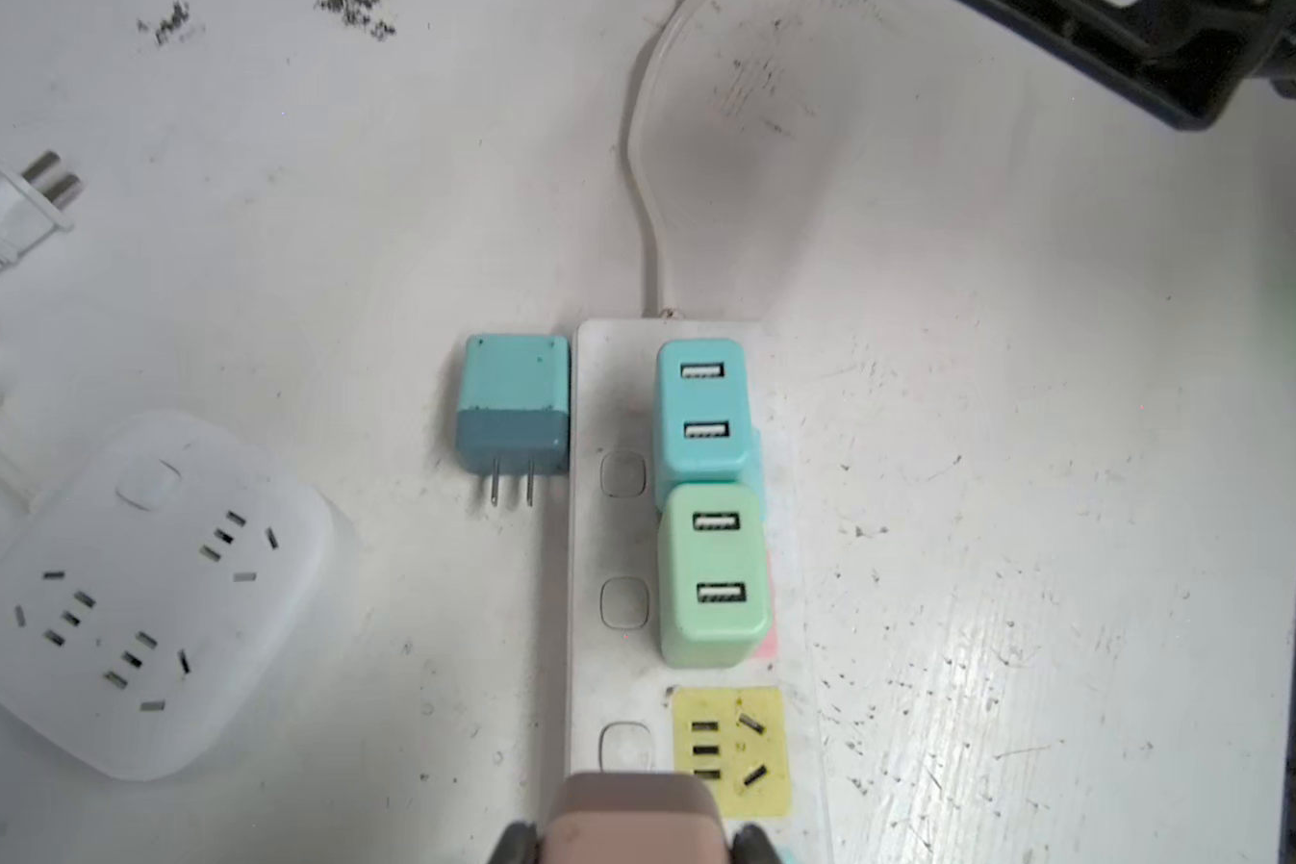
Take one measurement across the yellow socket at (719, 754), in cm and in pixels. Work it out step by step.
True size ≈ 3.4 cm
Edges: (673, 757), (787, 751)
Size in the image = √((787 - 673)² + (757 - 751)²) = 114 px
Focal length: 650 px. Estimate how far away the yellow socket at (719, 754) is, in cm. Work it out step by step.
Distance from the camera = focal length × true size / size in the image = 650 × 3.4 / 114 = 19.4 cm
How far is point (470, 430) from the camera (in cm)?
23.2
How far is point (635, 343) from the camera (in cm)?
24.1
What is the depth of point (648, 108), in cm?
32.2
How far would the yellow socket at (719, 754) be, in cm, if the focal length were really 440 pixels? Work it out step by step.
Distance from the camera = focal length × true size / size in the image = 440 × 3.4 / 114 = 13.1 cm
